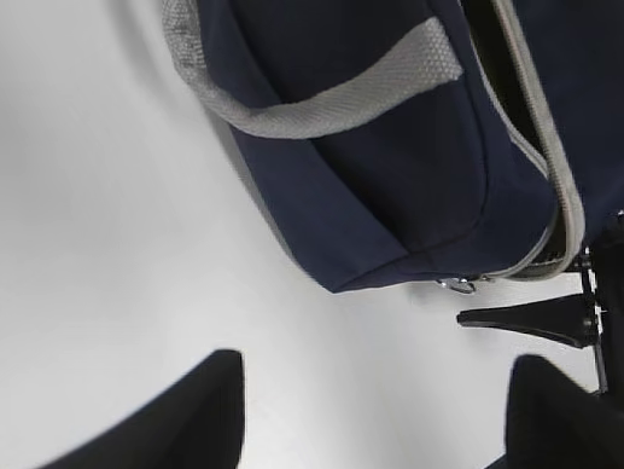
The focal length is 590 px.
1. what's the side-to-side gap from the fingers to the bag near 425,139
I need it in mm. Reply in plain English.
Measured sideways from the fingers, the position of the bag near 425,139 is 16 millimetres right.
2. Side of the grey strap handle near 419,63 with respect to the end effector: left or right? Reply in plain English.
The side of the gripper that the grey strap handle near 419,63 is on is the right.
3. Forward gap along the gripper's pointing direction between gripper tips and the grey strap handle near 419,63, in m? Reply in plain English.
The approach-axis offset between the TCP and the grey strap handle near 419,63 is 0.106 metres.
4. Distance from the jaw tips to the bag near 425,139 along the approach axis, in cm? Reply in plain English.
The remaining forward travel before the fingers are even with the bag near 425,139 is 12.1 centimetres.
